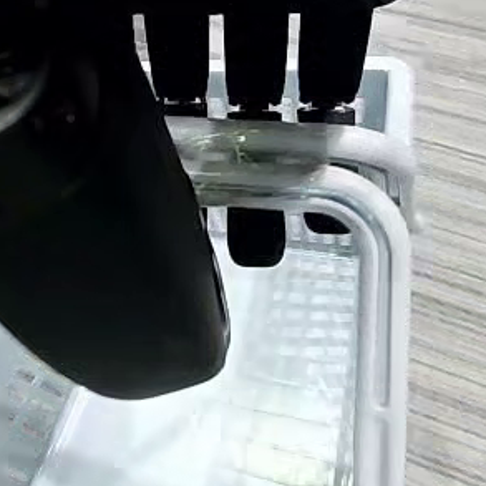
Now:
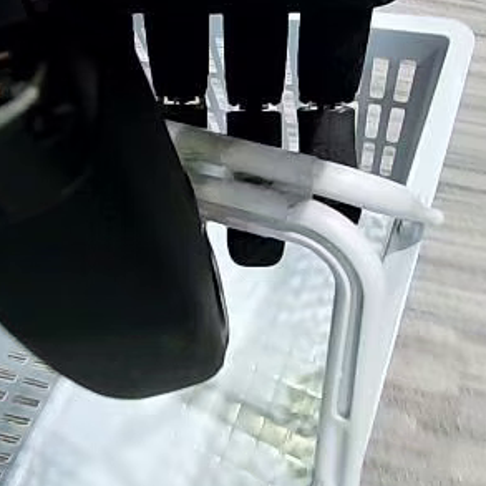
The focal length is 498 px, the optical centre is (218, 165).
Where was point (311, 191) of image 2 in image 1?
moved
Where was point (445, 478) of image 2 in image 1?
out of view
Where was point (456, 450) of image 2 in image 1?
out of view
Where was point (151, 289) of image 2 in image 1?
on the gripper
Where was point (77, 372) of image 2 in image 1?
on the gripper
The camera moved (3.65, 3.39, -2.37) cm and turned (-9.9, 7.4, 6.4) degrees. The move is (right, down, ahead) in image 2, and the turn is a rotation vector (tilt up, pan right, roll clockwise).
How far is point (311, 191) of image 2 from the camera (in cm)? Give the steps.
In image 1: it moved, so can't triangulate
Depth ≈ 10.2 cm
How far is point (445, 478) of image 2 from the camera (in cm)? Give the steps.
In image 1: out of view, so can't triangulate
Depth ≈ 54.6 cm
